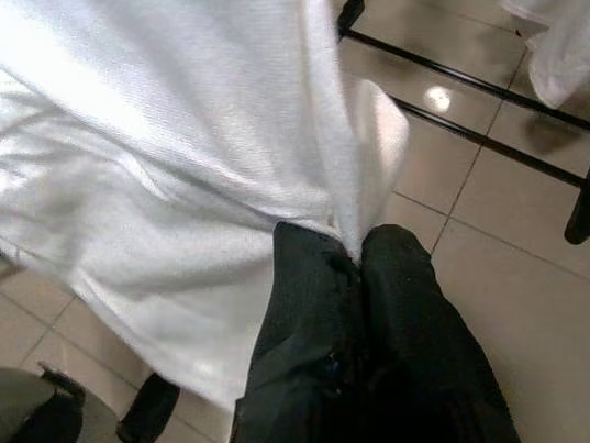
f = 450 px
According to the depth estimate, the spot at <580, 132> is 88.3 cm from the camera.
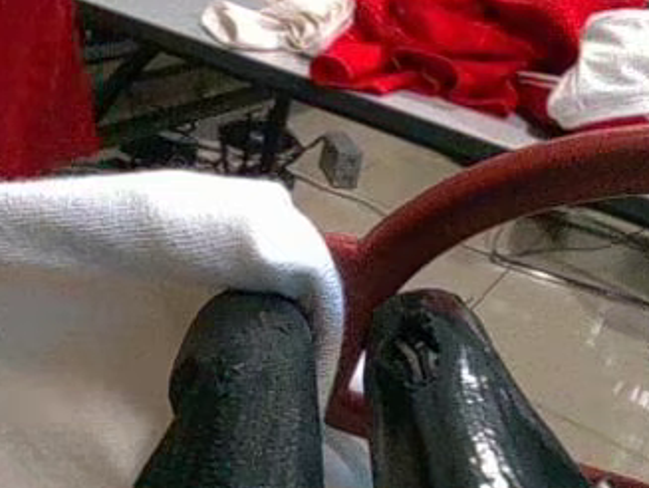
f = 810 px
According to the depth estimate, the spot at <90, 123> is 69.6 cm from the camera.
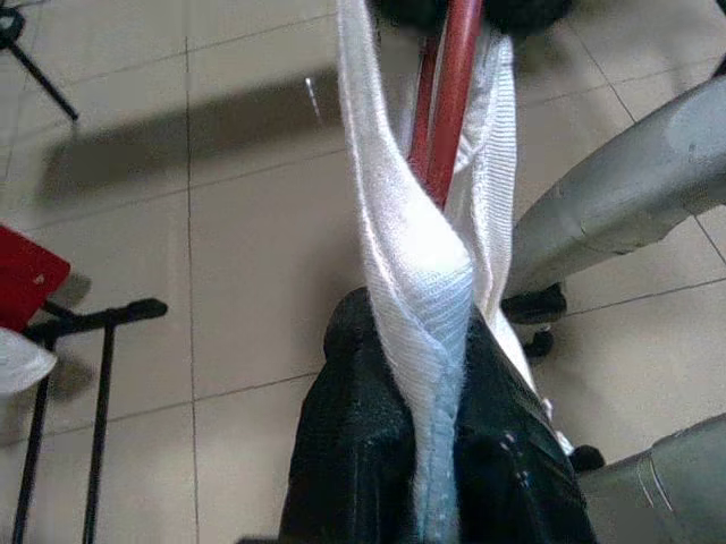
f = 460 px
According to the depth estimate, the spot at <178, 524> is 83.8 cm from the camera.
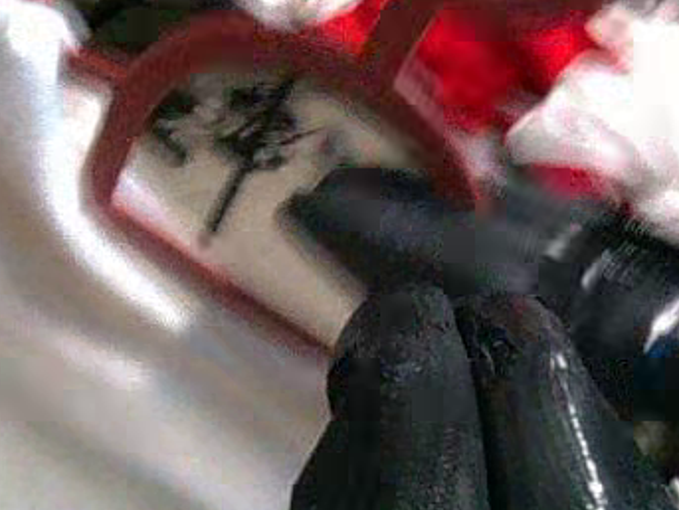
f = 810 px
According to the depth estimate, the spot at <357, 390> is 6.9 cm from the camera.
